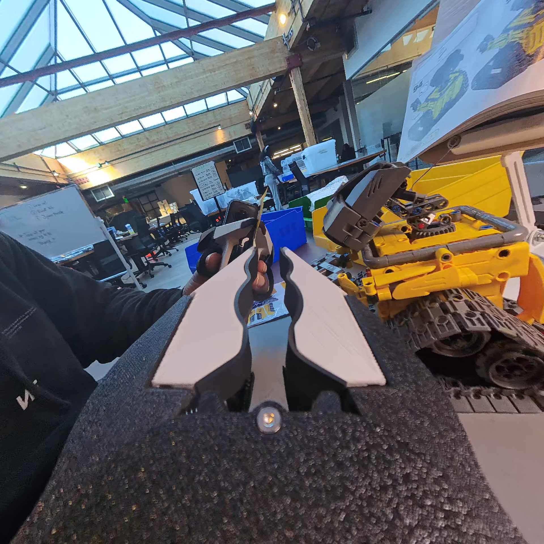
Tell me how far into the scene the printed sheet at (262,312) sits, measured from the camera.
38.4 cm
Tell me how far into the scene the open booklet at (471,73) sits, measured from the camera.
20.5 cm
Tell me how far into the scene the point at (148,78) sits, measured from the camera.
406.4 cm
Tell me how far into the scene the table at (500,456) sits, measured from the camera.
13.7 cm
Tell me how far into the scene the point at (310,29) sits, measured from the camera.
398.2 cm
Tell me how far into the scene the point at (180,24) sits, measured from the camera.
456.2 cm
